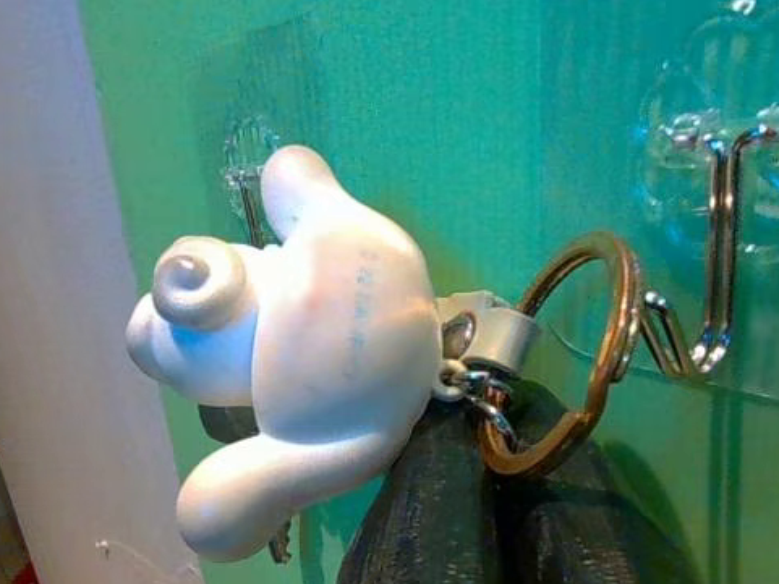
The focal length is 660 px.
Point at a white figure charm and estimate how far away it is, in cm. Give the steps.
Position in the image: (311, 330)
Edges: (171, 246), (374, 474)
Apparent size = sqrt((374 - 171)^2 + (474 - 246)^2) = 305 px
Physical size ≈ 3.8 cm
Distance = focal length * physical size / apparent size = 660 * 3.8 / 305 = 8.2 cm
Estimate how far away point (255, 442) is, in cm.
8.3
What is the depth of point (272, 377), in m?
0.08
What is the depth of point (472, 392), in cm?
9.0
